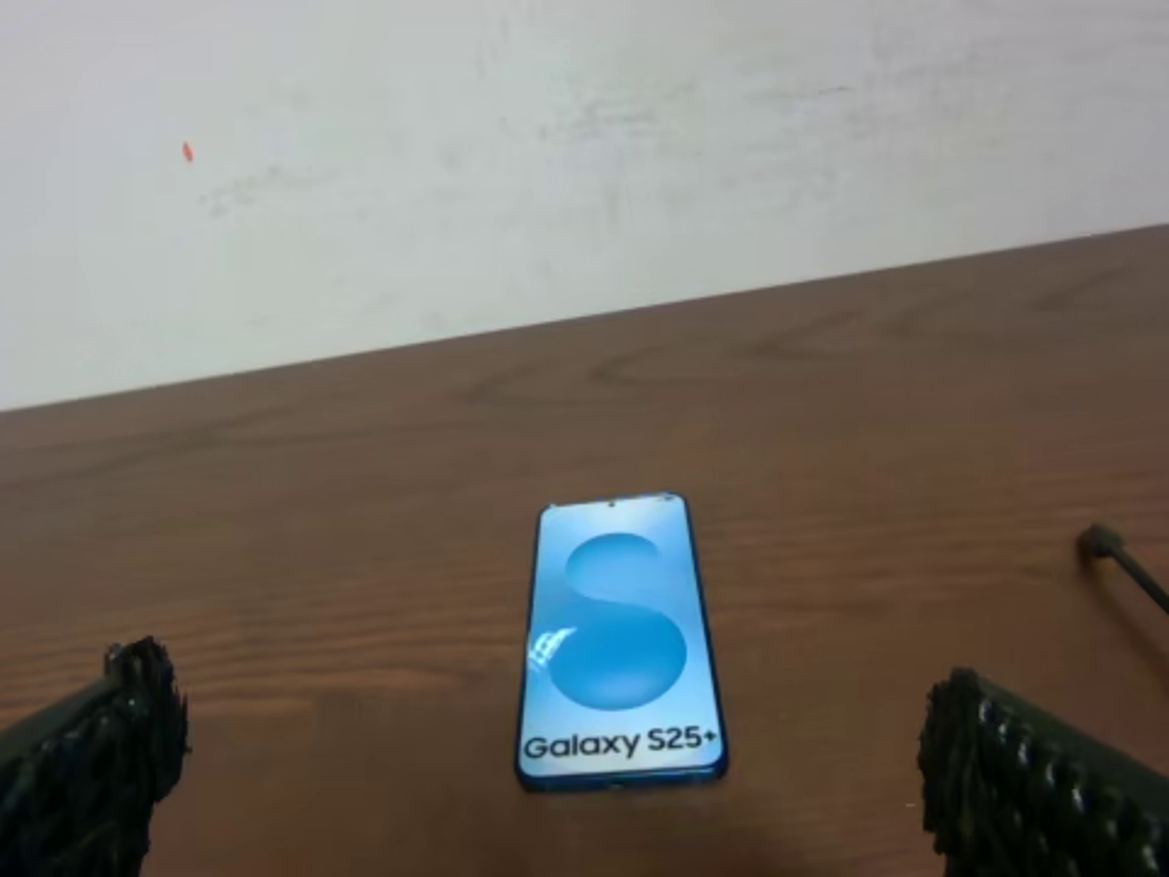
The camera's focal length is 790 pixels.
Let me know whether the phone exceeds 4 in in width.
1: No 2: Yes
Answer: 1: No
